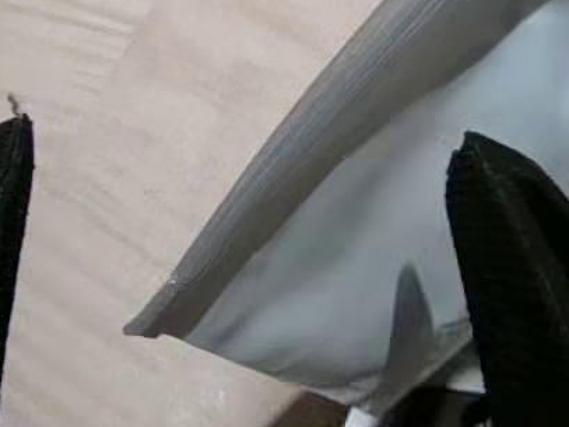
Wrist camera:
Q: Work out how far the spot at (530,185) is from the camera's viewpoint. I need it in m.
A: 0.112
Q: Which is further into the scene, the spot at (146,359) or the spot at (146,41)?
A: spot at (146,41)
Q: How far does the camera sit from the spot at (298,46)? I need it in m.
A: 0.360
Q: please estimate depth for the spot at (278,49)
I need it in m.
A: 0.358
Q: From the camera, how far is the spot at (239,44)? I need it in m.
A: 0.357
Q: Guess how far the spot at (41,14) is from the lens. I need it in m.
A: 0.353
